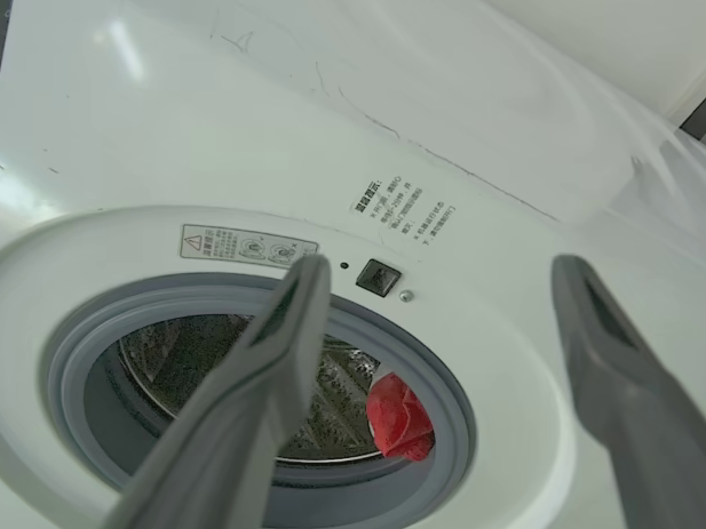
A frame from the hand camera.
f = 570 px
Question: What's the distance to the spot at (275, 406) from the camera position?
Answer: 8.7 centimetres

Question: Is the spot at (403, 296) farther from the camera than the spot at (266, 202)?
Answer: yes

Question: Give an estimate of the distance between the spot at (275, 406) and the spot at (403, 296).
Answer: 27.9 centimetres

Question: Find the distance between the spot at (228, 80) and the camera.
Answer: 27.2 centimetres

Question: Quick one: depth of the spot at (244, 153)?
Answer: 29.4 centimetres

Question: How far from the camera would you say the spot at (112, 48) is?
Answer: 27.1 centimetres

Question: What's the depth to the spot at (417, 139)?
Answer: 28.3 centimetres

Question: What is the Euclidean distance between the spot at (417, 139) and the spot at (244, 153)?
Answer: 8.8 centimetres

